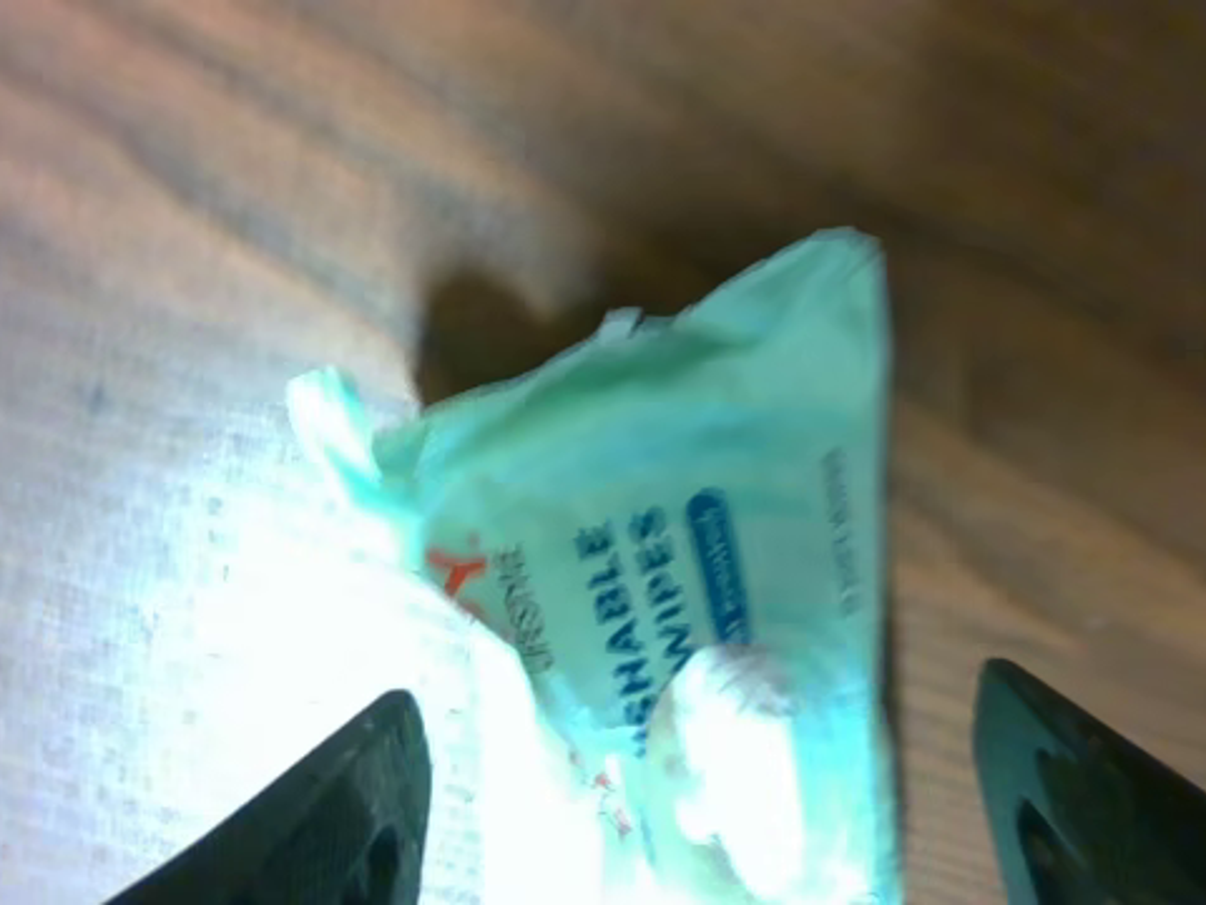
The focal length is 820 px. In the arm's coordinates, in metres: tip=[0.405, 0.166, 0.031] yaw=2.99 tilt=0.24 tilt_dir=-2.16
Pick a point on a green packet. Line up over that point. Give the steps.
Green packet: pixel (626, 499)
Where the gripper would land: (668, 698)
Error right in the picture ≈ -0.005 m
Error up in the picture ≈ 0.026 m
Picture right, in the arm's axes = (cos(yaw), sin(yaw)) = (cos(2.99), sin(2.99)) = (-0.989, 0.151)
Picture up, in the arm's axes = (-sin(yaw), cos(yaw)) = (-0.151, -0.989)
Move = error right * picture right + error up * picture up = -0.005 * (-0.989, 0.151) + 0.026 * (-0.151, -0.989) = (0.001, -0.026) m
Goal = tip + move = (0.405, 0.166) + (0.001, -0.026) = (0.406, 0.140) m
Length of the move = sqrt(0.001^2 + (-0.026)^2) = 0.026 m
Lined up before the move (within 0.02 m)? 0.026 >= 0.02, so no
